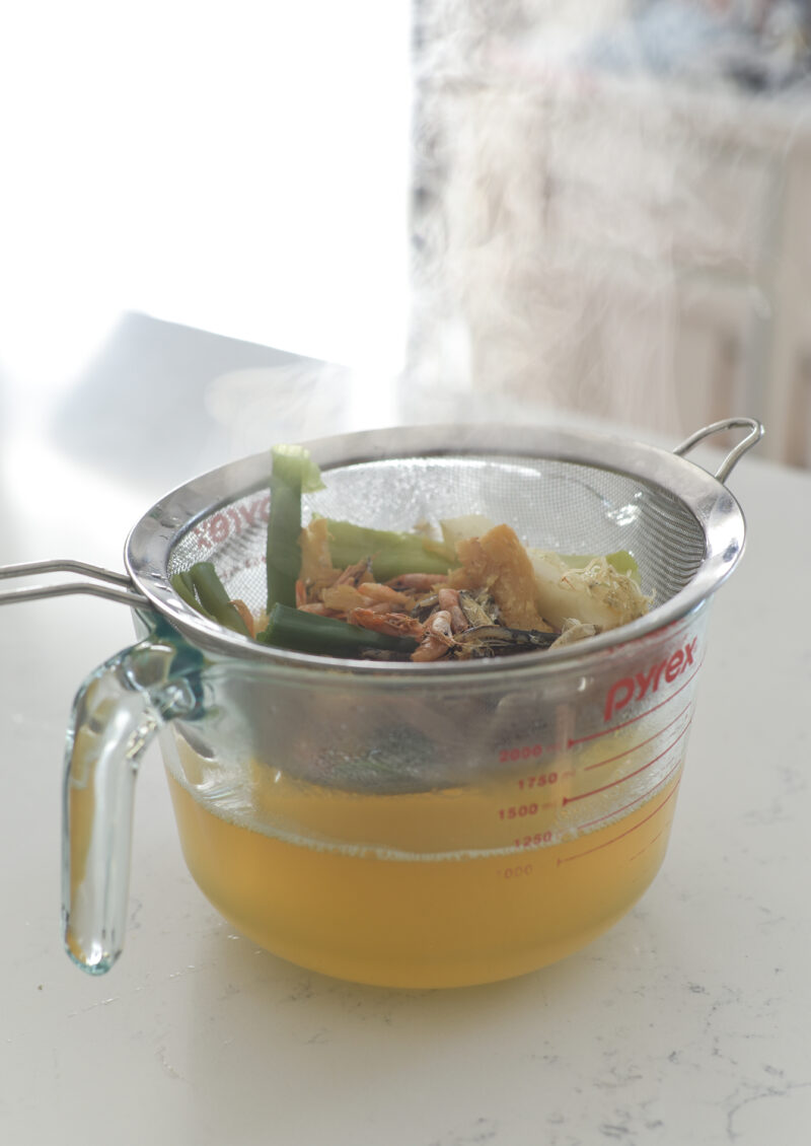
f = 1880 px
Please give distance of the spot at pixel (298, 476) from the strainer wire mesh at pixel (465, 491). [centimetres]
8.3 cm
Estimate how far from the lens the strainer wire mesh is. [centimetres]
74.4 cm
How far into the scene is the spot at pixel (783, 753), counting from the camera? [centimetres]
74.6 cm
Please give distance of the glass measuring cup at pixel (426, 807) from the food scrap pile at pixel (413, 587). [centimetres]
15.4 cm
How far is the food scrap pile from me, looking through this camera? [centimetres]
69.9 cm
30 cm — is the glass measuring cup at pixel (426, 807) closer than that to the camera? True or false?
False
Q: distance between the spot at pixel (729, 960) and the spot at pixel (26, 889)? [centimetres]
25.1 cm
